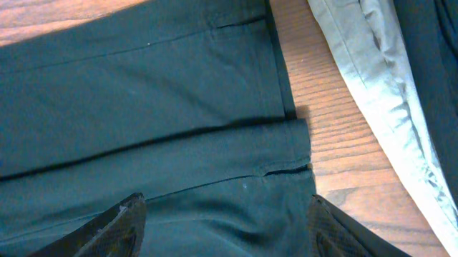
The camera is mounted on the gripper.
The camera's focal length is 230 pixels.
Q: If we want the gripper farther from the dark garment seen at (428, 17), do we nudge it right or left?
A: left
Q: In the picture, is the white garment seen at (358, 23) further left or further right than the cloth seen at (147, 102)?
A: right
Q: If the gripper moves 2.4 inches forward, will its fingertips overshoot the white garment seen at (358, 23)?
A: no
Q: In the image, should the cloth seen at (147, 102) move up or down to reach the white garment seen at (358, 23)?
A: up
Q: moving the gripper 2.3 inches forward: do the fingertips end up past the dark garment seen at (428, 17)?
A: no
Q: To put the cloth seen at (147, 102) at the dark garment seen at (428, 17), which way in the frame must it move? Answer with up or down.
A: up
